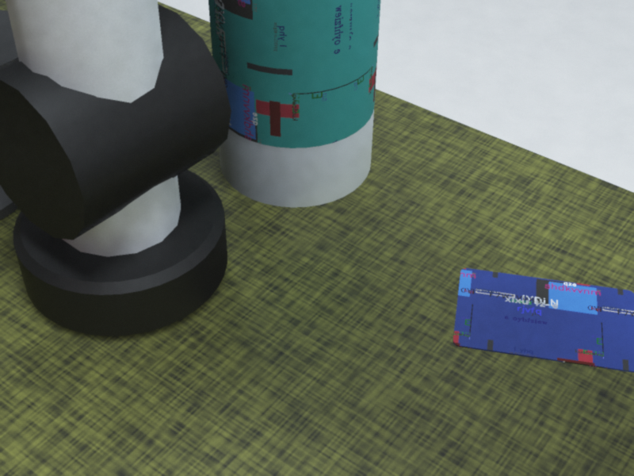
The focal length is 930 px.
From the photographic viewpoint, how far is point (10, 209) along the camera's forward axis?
504 millimetres

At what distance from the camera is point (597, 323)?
450 millimetres

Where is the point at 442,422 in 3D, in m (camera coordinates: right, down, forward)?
(0.054, 0.080, 0.405)

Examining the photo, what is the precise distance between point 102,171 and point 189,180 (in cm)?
10.0

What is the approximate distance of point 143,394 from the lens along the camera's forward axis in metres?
0.415

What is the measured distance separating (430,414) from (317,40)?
18.3 cm

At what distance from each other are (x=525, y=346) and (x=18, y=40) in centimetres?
26.1

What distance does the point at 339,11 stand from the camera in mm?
442

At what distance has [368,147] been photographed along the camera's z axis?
523mm

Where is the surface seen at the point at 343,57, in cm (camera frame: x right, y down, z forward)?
(1.3, -8.9, 46.1)

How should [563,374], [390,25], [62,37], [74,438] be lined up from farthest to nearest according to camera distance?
[390,25] → [563,374] → [74,438] → [62,37]

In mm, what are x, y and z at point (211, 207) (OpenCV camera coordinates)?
(-52, -15, 459)

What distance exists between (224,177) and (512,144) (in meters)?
0.173

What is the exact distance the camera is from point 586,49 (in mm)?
1841

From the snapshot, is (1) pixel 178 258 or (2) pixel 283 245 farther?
(2) pixel 283 245

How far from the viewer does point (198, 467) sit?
38.7 centimetres

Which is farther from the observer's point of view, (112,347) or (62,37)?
(112,347)

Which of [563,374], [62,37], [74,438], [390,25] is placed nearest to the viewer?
[62,37]

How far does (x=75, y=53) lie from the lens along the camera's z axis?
1.186 ft

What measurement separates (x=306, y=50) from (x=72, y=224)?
0.463 feet

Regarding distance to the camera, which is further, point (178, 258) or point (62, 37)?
point (178, 258)

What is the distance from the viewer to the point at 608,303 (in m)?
0.460

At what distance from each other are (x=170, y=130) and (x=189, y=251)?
0.208 feet
